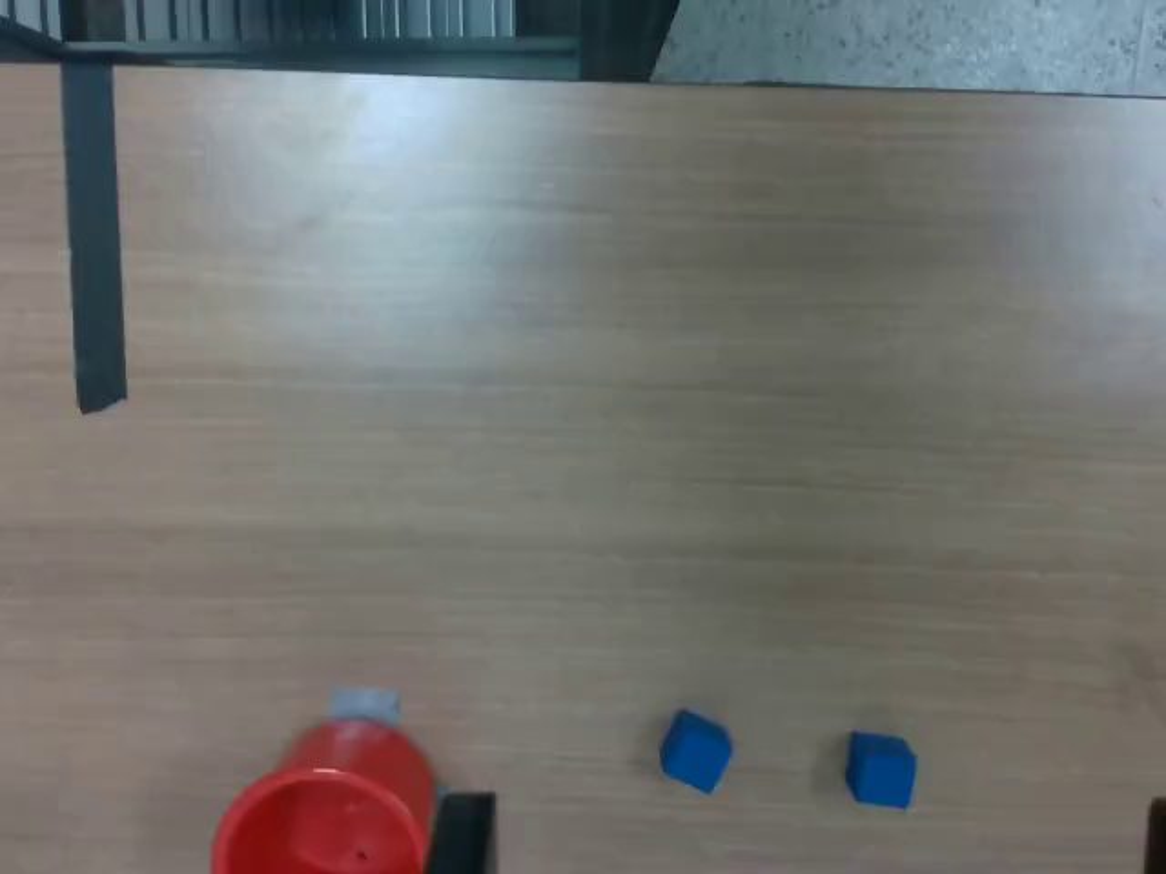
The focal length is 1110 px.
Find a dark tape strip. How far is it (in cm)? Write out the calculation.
Location: (90, 237)
Endpoints: (86, 62), (101, 409)
Apparent size = √((101 − 86)² + (409 − 62)²) = 347 px
Actual size ≈ 15.6 cm
Depth = focal length × actual size ÷ apparent size = 1110 × 15.6 ÷ 347 = 49.9 cm
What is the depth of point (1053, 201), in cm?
51.2
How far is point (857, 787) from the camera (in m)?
0.533
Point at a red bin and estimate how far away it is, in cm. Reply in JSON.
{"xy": [330, 820], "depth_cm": 55.2}
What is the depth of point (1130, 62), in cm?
122.8
